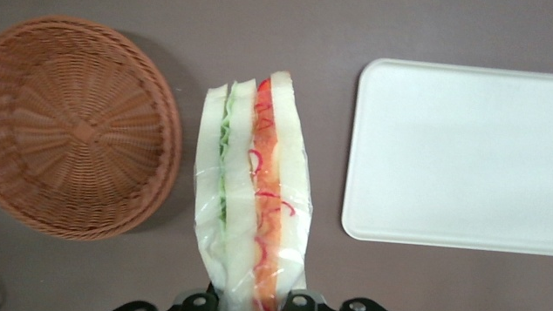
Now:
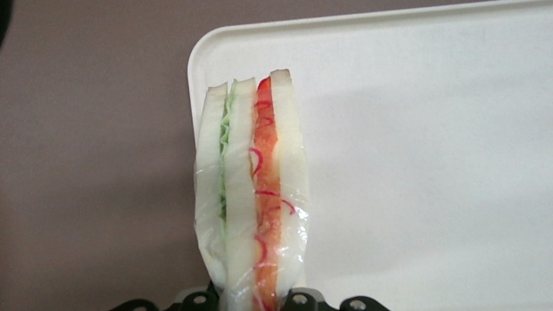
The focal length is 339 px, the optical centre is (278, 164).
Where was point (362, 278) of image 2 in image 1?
[425, 208]
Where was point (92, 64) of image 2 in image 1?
[302, 61]
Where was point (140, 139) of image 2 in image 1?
[320, 109]
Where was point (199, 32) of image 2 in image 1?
[369, 55]
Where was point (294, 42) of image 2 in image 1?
[420, 71]
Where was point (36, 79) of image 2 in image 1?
[267, 63]
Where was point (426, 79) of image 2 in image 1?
[485, 105]
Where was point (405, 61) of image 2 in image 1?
[477, 93]
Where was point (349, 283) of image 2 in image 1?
[418, 210]
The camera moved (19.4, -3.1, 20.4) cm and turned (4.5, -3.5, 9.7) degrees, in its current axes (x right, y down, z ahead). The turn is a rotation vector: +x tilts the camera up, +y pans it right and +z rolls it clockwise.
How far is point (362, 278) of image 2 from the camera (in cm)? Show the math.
Match in image 1: (425, 208)
Lens distortion: small
Corrected for the turn = (425, 208) rotated by (-4.5, 3.5, -9.7) degrees = (460, 209)
Disparity in x = 460 - 362 = 98 px
Pixels from centre = 460 - 278 = 182 px
Depth = (focal length · move right - pixels from centre · move ahead) / disparity = (339 · 19.4 - 182 · 20.4) / 98 = (6576.6 - 3712.8) / 98 = 2863.8 / 98 = 29.2 cm
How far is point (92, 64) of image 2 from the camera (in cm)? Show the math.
Match in image 1: (302, 61)
Lens distortion: small
Corrected for the turn = (302, 61) rotated by (-4.5, 3.5, -9.7) degrees = (307, 85)
Disparity in x = 307 - 92 = 215 px
Pixels from centre = 307 - 278 = 29 px
Depth = (focal length · move right - pixels from centre · move ahead) / disparity = (339 · 19.4 - 29 · 20.4) / 215 = (6576.6 - 591.6) / 215 = 5985 / 215 = 27.8 cm
